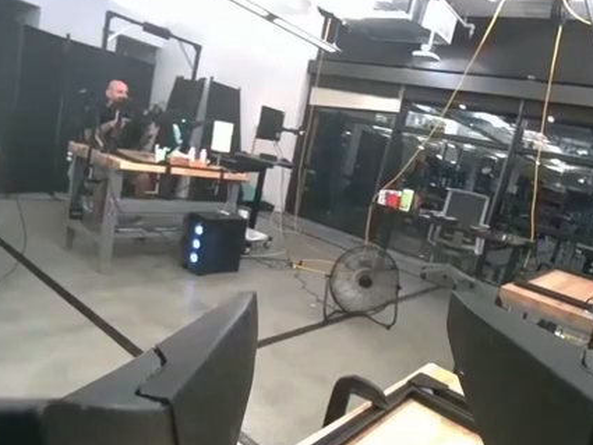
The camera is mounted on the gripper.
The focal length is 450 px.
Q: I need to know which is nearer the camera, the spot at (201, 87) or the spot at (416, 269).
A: The spot at (201, 87)
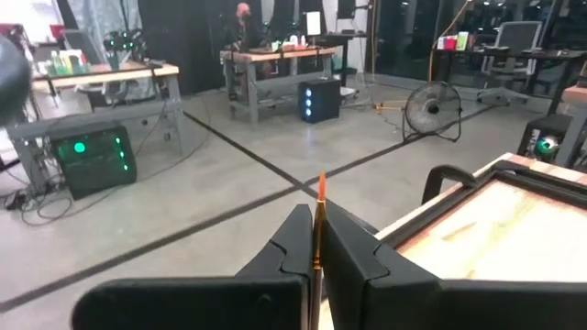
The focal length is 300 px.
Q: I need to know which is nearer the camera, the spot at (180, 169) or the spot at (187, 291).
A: The spot at (187, 291)
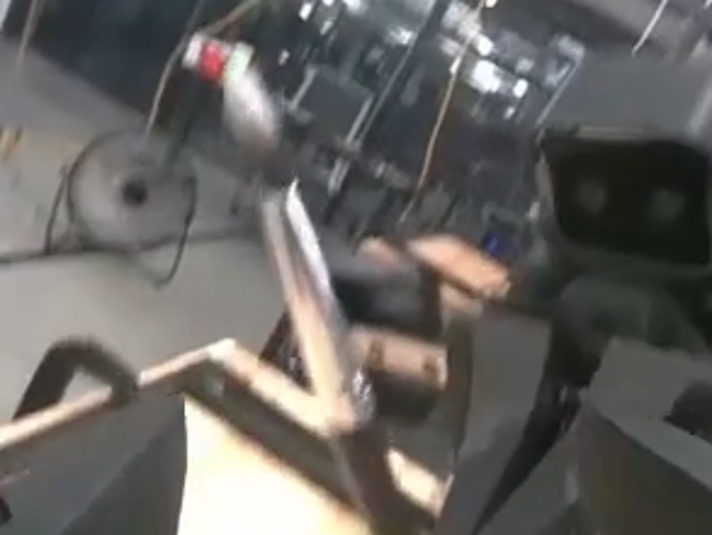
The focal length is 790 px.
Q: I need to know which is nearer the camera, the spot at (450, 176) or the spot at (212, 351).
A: The spot at (212, 351)
